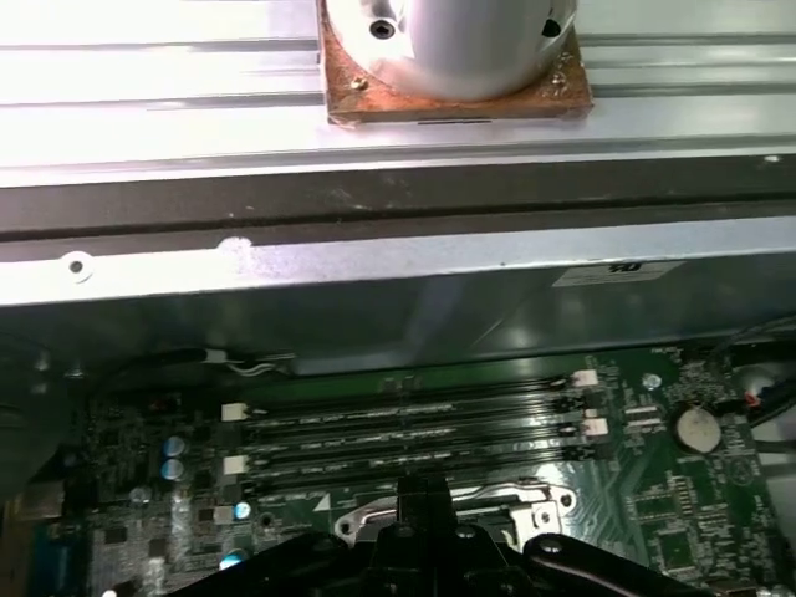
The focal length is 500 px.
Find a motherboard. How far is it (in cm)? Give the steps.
Position in the image: (620, 450)
Edge pixels: (75, 477), (760, 466)
Apparent size = √((760 - 75)² + (477 - 466)²) = 685 px
True size ≈ 29.6 cm
Depth = focal length × true size / apparent size = 500 × 29.6 / 685 = 21.6 cm
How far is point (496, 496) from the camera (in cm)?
20.7
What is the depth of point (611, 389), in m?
0.228
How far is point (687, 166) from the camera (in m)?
0.085
